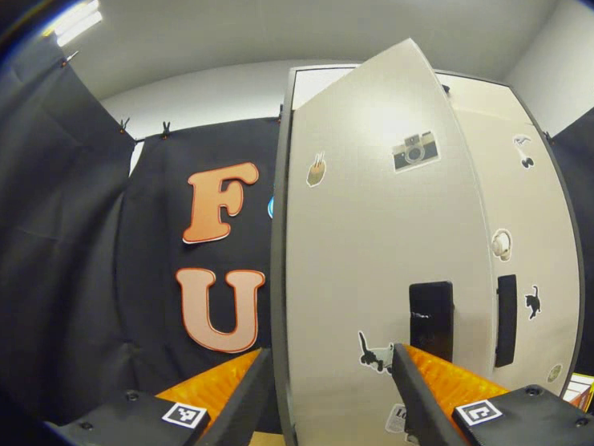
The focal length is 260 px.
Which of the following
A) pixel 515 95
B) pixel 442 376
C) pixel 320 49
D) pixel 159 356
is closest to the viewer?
pixel 442 376

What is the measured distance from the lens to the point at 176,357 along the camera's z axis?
2.755 feet

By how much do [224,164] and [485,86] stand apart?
40.11 inches

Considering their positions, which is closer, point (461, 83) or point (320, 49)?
point (461, 83)

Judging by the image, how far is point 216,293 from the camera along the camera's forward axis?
0.876 meters

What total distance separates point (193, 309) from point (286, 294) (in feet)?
2.244

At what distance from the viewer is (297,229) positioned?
1.229 feet

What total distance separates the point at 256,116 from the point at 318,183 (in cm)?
109.9

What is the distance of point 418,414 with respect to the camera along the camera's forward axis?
0.071 metres

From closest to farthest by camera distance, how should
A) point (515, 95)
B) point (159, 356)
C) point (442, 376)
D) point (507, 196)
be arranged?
point (442, 376) → point (507, 196) → point (515, 95) → point (159, 356)

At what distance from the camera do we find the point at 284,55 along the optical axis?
196.6 cm

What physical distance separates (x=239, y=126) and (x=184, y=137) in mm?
290

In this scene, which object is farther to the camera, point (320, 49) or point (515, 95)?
point (320, 49)

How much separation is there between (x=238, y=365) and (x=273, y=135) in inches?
44.90

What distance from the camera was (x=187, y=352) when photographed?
0.837 metres

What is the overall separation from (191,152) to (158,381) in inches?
45.75

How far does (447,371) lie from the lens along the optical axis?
0.305 feet

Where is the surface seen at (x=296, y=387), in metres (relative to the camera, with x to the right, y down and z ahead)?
(-0.010, 0.270, 0.302)

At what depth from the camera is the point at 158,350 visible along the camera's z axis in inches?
32.05

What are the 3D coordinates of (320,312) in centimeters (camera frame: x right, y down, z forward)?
(2.7, 12.9, 30.7)

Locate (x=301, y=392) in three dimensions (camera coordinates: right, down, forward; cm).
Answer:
(-0.3, 27.4, 29.3)

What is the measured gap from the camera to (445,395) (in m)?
0.072

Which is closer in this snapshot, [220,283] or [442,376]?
[442,376]
